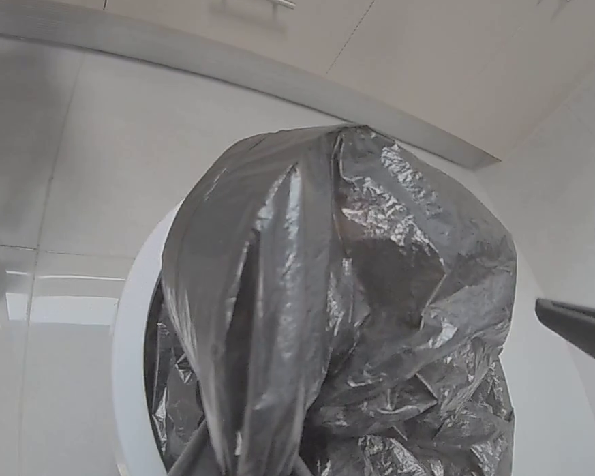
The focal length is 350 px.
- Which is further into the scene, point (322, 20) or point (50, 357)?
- point (322, 20)
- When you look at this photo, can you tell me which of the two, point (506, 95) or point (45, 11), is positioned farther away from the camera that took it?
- point (506, 95)
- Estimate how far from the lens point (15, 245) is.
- approximately 31.3cm
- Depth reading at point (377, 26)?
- approximately 64.3cm
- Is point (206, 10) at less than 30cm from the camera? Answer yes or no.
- no
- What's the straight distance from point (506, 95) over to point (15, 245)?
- approximately 114.0cm
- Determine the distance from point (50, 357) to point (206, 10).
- approximately 58.1cm
